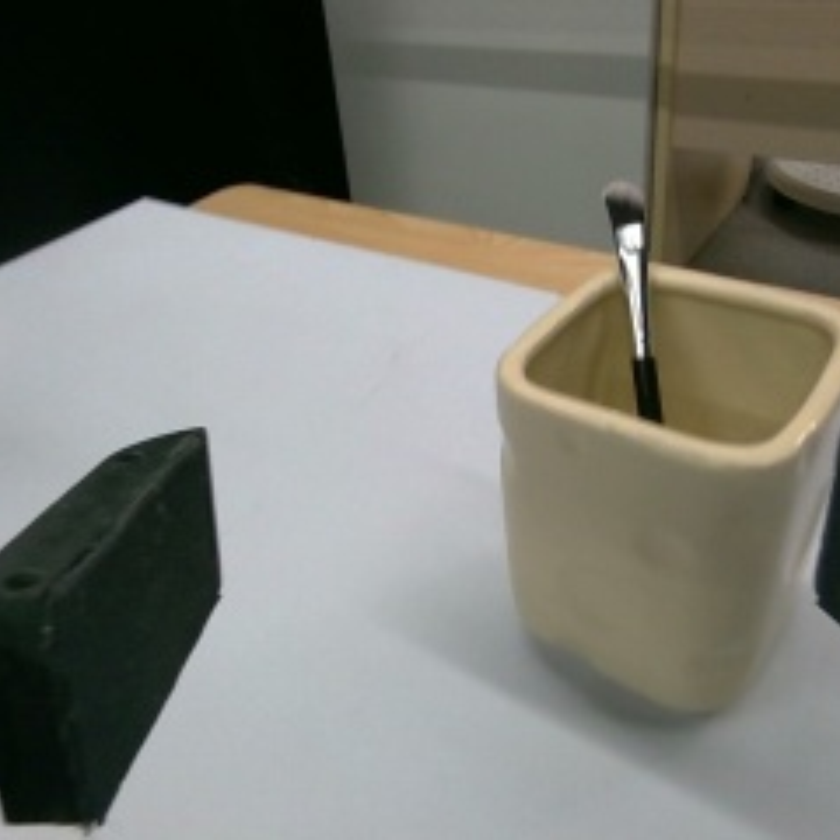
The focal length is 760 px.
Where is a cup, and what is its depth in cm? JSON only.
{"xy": [659, 516], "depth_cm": 17.9}
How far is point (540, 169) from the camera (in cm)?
157.6
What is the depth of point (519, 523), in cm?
21.9
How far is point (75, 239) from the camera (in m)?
0.592
